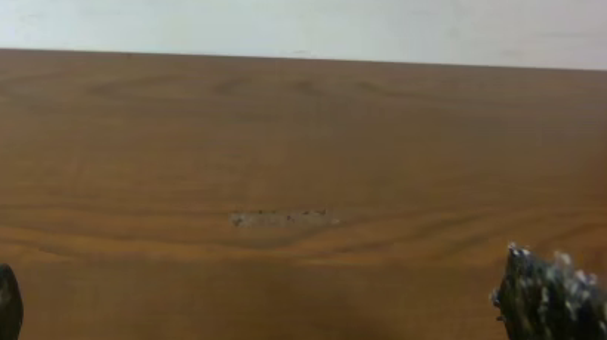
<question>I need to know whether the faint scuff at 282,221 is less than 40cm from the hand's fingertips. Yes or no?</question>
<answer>Yes</answer>
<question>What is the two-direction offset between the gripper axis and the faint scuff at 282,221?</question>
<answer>Right by 2.4cm; down by 13.4cm</answer>
